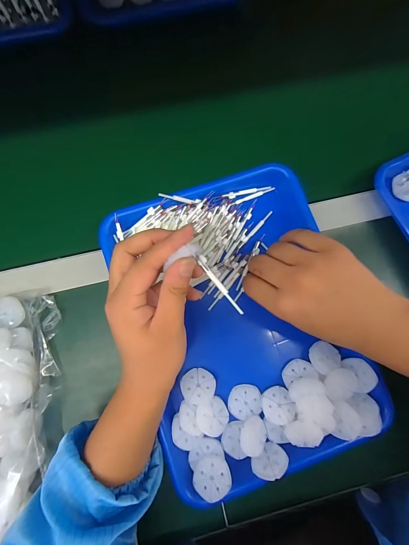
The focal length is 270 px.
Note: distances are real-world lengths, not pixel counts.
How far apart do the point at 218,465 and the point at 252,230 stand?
26.7 cm

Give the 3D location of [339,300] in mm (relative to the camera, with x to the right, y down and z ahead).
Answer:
(114, 24, 229)

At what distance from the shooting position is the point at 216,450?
0.967 ft

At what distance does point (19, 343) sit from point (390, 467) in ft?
1.44

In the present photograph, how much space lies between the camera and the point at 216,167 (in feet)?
2.78

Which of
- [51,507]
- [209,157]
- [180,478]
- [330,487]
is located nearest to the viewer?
[51,507]

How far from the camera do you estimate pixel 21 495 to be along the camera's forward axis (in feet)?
0.86

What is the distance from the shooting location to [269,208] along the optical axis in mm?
347

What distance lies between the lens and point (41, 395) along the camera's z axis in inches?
11.69

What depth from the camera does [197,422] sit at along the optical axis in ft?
0.94

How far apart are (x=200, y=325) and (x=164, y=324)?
0.365 ft

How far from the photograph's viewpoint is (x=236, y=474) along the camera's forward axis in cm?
28.8

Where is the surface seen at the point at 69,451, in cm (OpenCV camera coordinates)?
(-11.7, 15.5, 23.4)

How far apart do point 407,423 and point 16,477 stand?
42.7cm

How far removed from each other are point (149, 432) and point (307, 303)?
0.19 m

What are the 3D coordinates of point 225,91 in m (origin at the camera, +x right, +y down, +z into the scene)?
(0.057, -0.493, 0.730)

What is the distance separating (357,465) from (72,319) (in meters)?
0.37

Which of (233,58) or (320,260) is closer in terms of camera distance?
(320,260)

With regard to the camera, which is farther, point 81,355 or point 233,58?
point 233,58

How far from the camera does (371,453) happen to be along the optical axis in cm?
31.0

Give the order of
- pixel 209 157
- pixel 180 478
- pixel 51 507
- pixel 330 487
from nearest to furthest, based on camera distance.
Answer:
pixel 51 507 → pixel 180 478 → pixel 330 487 → pixel 209 157

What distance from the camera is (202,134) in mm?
787

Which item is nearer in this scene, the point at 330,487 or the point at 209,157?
the point at 330,487
